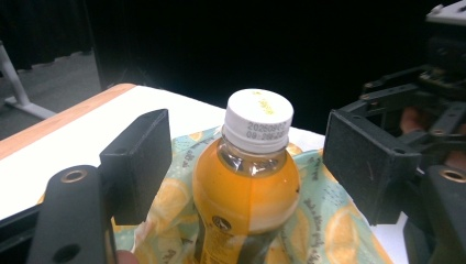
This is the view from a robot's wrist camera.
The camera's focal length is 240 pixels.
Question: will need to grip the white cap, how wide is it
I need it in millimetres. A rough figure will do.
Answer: 28 mm.

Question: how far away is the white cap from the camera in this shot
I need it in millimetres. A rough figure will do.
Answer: 103 mm.

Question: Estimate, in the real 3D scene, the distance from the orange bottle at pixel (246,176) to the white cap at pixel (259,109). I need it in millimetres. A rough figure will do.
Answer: 31 mm.

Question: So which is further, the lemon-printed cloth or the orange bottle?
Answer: The lemon-printed cloth.

